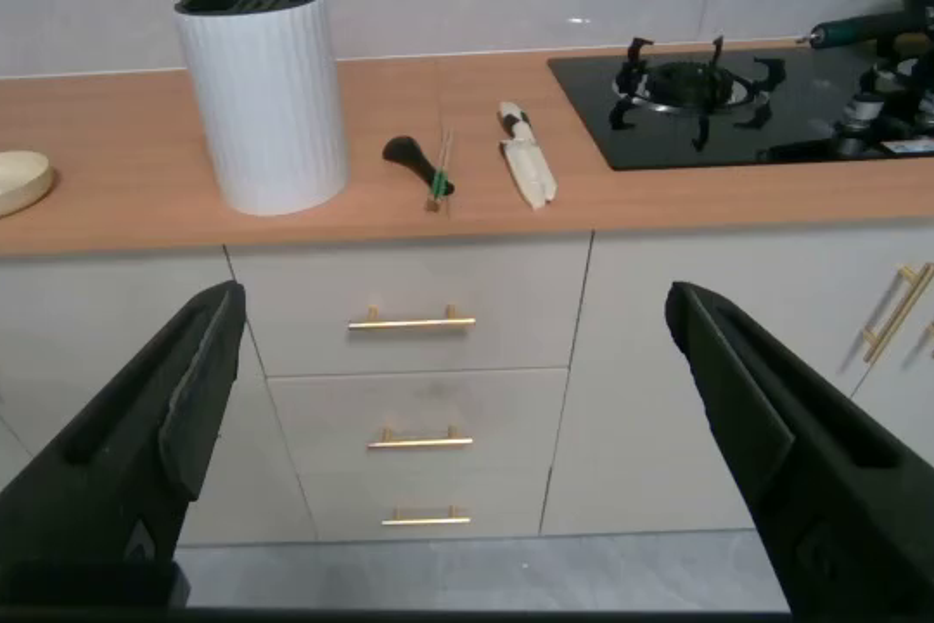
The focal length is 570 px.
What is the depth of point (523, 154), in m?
0.62
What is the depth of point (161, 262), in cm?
59.1
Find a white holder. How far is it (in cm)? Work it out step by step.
Location: (262, 104)
Opposite edges: (201, 112), (337, 90)
Apparent size = sqrt((337 - 201)^2 + (112 - 90)^2) = 138 px
Real size ≈ 12.8 cm
Distance = focal length * real size / apparent size = 570 * 12.8 / 138 = 52.9 cm
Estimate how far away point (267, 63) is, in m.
0.48
